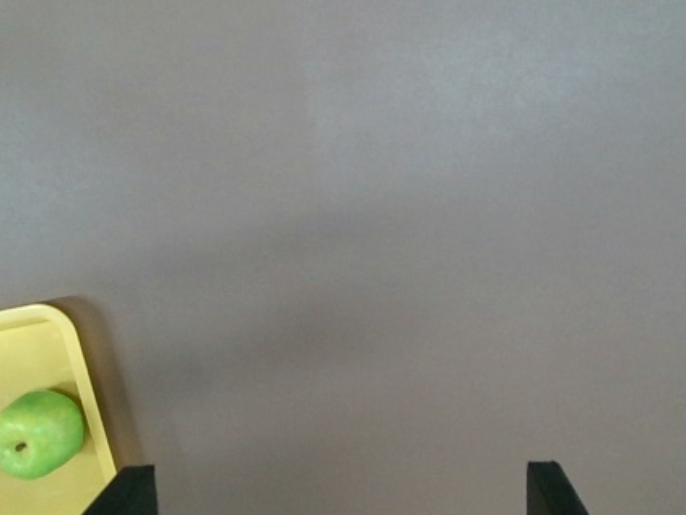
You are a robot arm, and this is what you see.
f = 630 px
Q: What's the distance from my viewpoint to pixel 319,376?
A: Roughly 64.6 centimeters.
Q: Can you tell how far the apple @ 36,432 is from the camera?
A: Depth: 60.9 centimeters.
Q: Please tell me the depth of pixel 667,80 as seen from the camera.
A: 56.2 centimeters.
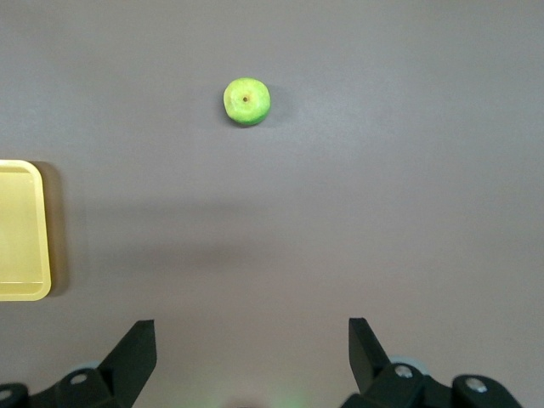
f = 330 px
Q: What's the distance from my viewpoint to the apple @ 246,101?
A: Roughly 54.4 centimeters.
Q: Can you tell how far pixel 497,155 is from the camera?
A: Depth: 63.5 centimeters.
Q: Please tell me the depth of pixel 51,201 as seen from the camera.
A: 61.7 centimeters.
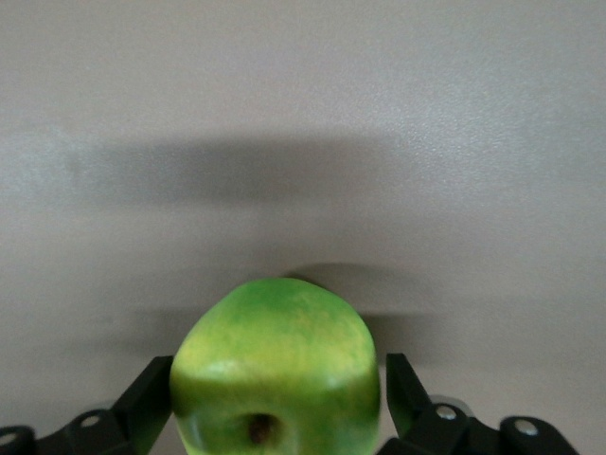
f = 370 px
Q: What's the distance from my viewpoint to pixel 571,171?
A: Roughly 15.6 centimeters.
Q: Can you tell how far the green apple @ 275,351 is from the camera?
A: Depth: 11.6 centimeters.
Q: Please tell me the depth of pixel 431,336 as seen from the camera.
A: 17.7 centimeters.
